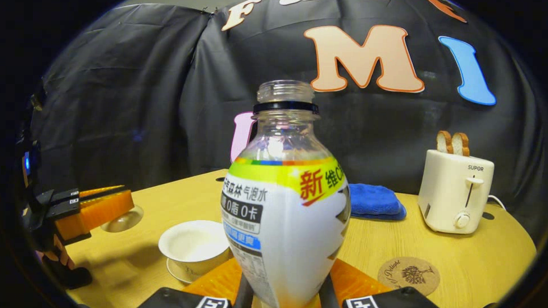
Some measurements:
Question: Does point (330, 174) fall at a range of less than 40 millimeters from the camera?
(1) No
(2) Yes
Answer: (1) No

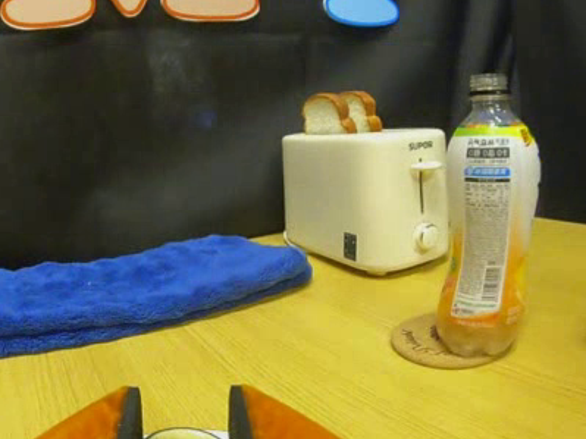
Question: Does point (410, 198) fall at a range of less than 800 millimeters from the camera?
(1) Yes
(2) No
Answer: (1) Yes

